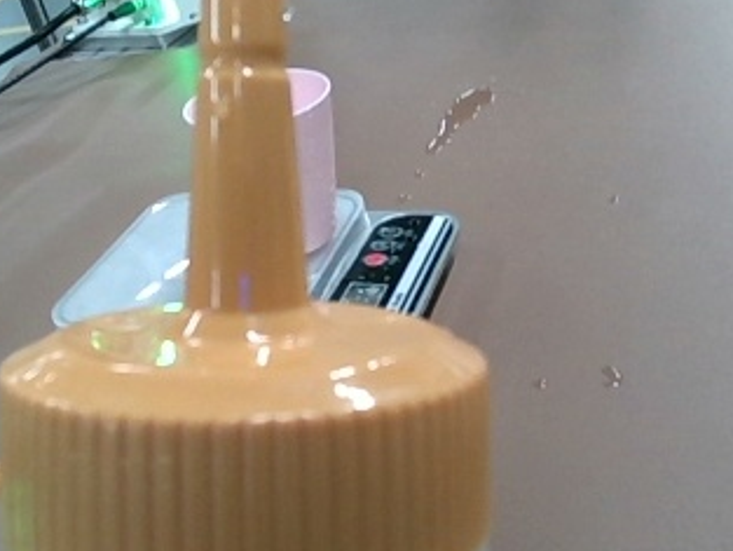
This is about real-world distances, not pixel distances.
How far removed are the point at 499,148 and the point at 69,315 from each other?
0.314 m

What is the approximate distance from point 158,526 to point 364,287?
0.403m

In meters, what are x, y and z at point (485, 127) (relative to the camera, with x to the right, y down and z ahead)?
(0.087, -0.108, 0.668)

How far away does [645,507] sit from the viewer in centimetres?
35.0

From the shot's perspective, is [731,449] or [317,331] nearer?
[317,331]

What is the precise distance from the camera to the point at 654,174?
0.564 metres

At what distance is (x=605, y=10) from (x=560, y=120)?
0.762 feet

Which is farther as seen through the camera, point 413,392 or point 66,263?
point 66,263

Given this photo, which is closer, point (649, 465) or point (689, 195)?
point (649, 465)

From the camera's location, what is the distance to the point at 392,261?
495mm

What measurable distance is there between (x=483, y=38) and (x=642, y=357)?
481mm

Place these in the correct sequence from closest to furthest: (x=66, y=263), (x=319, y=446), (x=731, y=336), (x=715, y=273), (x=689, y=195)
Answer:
(x=319, y=446), (x=731, y=336), (x=715, y=273), (x=689, y=195), (x=66, y=263)

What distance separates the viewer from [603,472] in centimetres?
36.9

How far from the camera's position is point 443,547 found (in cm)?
8.4

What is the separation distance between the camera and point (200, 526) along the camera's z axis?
0.074 m

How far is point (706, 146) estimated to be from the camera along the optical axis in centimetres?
58.0

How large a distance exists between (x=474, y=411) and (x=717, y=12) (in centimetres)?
78.2

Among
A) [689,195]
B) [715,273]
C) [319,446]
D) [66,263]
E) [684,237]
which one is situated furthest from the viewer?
[66,263]

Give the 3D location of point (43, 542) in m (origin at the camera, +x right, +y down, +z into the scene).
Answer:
(-0.029, 0.024, 0.080)

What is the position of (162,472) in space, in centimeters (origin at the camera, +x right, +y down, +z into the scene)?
(-1.7, 1.6, 7.4)

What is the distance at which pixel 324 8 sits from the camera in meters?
1.012

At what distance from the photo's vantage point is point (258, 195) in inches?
3.65

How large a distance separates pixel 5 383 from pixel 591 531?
300mm
